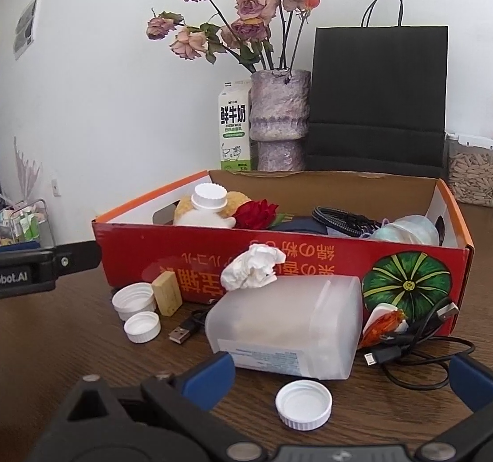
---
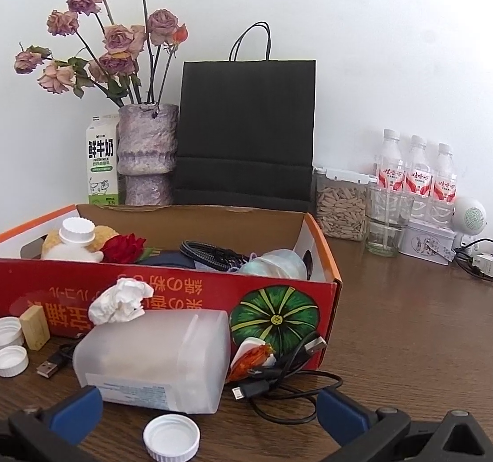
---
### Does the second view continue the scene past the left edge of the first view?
no

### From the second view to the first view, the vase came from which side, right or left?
left

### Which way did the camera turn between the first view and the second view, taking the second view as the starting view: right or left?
left

